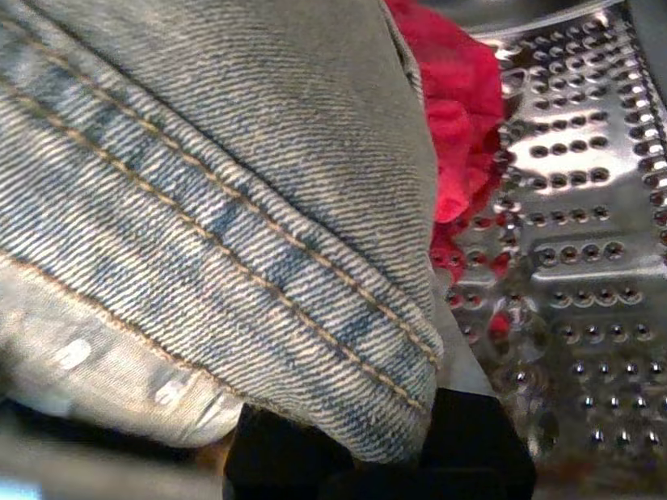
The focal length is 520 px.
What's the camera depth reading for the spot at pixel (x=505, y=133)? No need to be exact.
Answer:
Estimated at 32 centimeters.
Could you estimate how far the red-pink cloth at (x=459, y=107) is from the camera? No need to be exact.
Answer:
The depth is 25 centimeters.
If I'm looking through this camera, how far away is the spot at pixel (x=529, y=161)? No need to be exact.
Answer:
Maybe 31 centimeters.
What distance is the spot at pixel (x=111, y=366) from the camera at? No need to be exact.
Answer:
18 centimeters from the camera.
